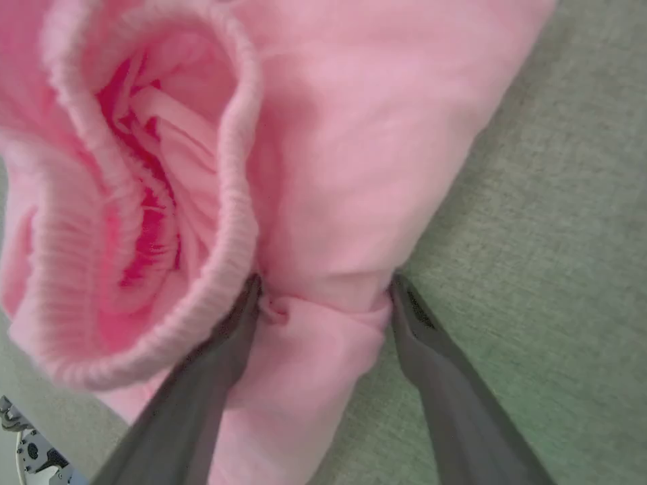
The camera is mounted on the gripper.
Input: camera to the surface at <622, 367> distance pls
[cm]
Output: 8.7 centimetres
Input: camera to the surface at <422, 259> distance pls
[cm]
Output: 10.3 centimetres
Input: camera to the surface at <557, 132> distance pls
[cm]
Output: 9.4 centimetres
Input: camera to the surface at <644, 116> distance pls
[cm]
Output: 8.8 centimetres
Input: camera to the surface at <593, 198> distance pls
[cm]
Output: 9.0 centimetres
